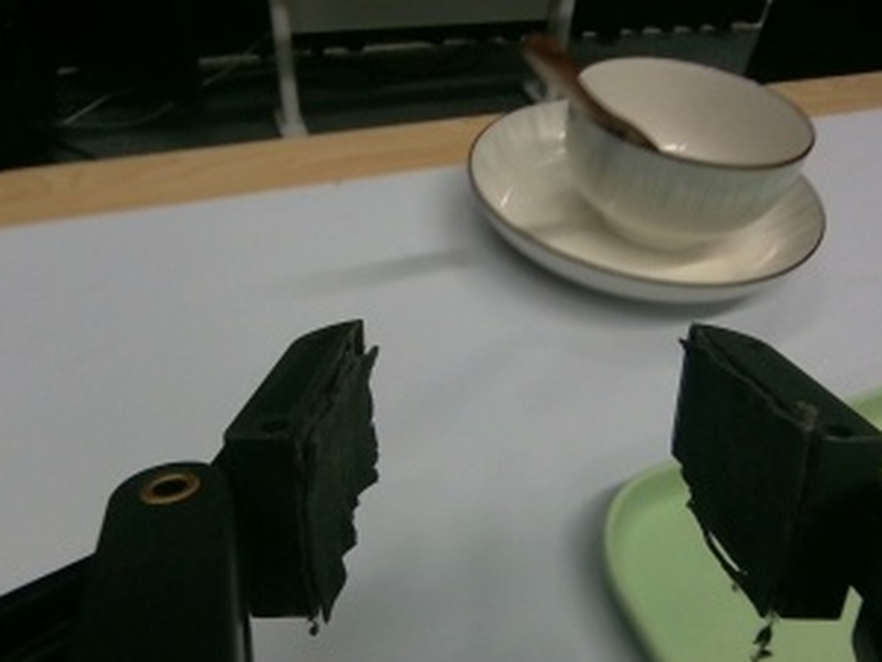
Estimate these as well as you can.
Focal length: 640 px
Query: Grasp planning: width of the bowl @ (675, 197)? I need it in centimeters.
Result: 9.9 centimeters
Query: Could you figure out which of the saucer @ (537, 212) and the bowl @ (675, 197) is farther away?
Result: the saucer
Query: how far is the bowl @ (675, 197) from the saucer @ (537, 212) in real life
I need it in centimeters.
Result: 8.5 centimeters
